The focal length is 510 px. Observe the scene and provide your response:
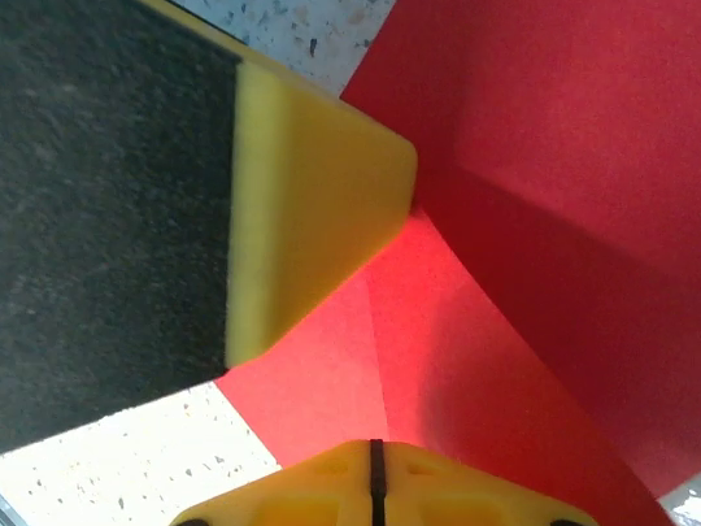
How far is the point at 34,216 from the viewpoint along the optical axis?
0.156ft

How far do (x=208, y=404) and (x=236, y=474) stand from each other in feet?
0.075

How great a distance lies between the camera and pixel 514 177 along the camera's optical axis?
0.094m

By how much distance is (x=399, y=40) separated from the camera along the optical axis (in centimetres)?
10.2

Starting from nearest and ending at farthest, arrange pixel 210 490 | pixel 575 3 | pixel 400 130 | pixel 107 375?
pixel 107 375 → pixel 575 3 → pixel 400 130 → pixel 210 490

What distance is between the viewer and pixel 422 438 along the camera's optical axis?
4.43 inches

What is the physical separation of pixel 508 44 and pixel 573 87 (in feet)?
0.046

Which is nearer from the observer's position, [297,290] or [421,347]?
[297,290]

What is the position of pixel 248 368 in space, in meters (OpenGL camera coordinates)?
(-0.028, -0.029, -0.142)

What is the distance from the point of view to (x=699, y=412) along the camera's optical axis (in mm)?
83

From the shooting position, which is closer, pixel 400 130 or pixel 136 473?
pixel 400 130

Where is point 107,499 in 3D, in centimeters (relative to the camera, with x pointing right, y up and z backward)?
(-9.5, -9.2, -19.8)

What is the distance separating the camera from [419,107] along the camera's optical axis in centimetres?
10.2

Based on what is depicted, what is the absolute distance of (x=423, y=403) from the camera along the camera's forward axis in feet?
0.362

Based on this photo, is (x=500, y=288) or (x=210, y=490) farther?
(x=210, y=490)

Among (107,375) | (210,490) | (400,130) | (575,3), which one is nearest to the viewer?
(107,375)

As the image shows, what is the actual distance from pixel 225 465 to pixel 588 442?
10.8 cm

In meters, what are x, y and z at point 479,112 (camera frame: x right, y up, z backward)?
(0.024, 0.028, -0.095)

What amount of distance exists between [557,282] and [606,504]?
0.142 feet

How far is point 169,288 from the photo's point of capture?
5.4 cm

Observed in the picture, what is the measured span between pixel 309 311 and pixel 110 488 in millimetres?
174

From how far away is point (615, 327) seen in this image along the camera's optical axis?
88 mm

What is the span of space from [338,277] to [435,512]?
0.035 m
